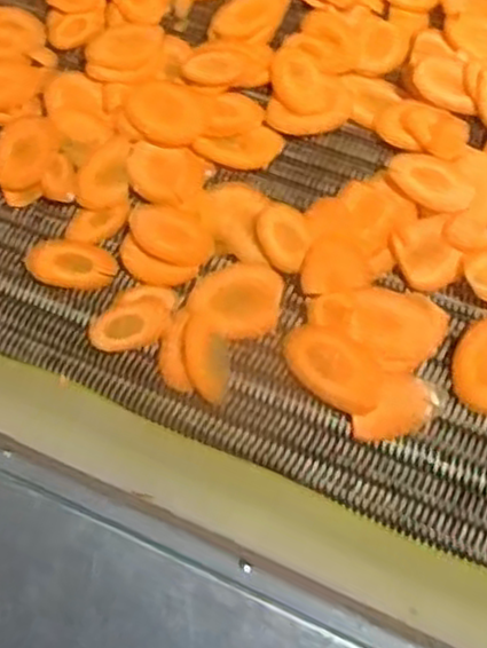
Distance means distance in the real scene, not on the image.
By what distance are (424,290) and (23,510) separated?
309 millimetres

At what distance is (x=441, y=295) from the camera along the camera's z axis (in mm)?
597

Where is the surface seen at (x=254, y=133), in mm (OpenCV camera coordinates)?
(9, -154, 647)

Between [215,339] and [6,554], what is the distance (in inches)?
7.78

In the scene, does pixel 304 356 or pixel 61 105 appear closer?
pixel 304 356

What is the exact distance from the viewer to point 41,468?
51.9 cm

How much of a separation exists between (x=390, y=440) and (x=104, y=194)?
280 mm

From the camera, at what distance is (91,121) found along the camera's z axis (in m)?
0.65

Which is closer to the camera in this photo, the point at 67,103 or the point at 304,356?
the point at 304,356

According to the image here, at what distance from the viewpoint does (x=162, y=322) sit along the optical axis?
1.974 feet

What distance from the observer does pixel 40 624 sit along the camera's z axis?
488 mm

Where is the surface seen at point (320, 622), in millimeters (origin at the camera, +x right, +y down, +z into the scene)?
(42, 163, 486)

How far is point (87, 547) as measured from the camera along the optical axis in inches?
19.59

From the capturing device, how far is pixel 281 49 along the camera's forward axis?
67.8cm

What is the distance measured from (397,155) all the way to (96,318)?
0.26 metres

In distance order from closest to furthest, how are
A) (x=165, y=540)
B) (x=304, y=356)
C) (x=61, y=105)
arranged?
1. (x=165, y=540)
2. (x=304, y=356)
3. (x=61, y=105)

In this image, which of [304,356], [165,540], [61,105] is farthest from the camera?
[61,105]

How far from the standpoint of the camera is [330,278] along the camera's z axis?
0.60 meters

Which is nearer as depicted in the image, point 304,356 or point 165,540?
point 165,540

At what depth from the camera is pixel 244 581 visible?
1.622 feet

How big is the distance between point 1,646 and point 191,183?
1.110 feet

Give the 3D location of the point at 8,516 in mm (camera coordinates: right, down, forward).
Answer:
(-140, 112, 501)

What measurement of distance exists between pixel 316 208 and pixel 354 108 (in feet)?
0.34
